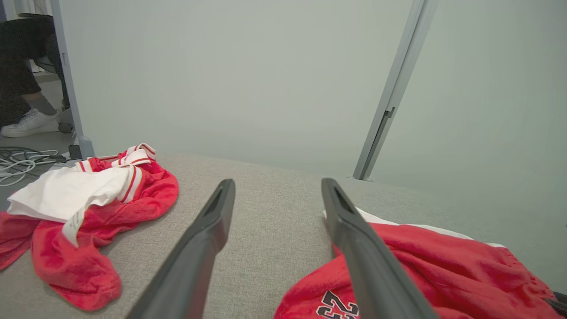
distance from camera to pixel [402, 178] = 31.1 in
distance camera to pixel [253, 37] = 23.0 in
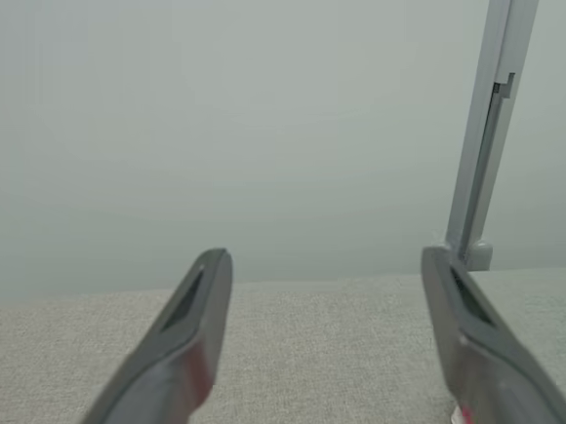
distance from camera to pixel [519, 252] = 29.0 in
distance camera to pixel [281, 387] = 11.6 in
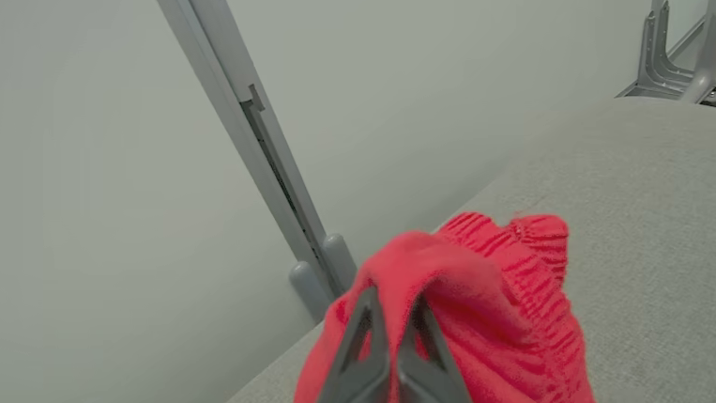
distance from camera to pixel [68, 203] = 19.1 in
distance camera to pixel [470, 171] = 33.9 in
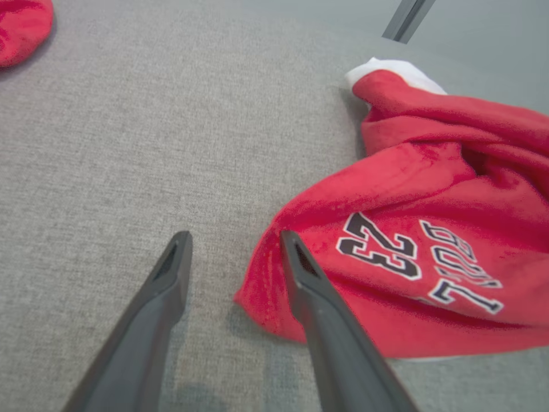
distance from camera to pixel [260, 123] = 7.0 in
distance camera to pixel [186, 62] = 7.6 in
